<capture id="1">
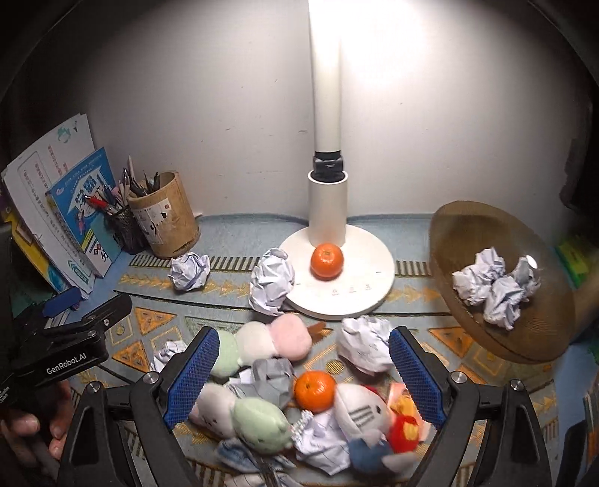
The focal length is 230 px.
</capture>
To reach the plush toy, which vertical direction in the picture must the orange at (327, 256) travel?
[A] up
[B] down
[B]
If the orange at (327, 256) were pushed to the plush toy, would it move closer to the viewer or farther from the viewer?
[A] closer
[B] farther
[A]
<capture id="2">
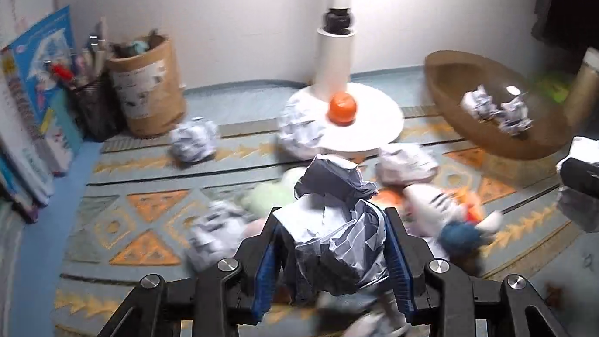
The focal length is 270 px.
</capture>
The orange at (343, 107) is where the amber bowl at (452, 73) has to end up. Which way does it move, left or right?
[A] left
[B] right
[A]
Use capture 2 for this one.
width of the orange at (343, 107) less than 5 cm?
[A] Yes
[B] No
[A]
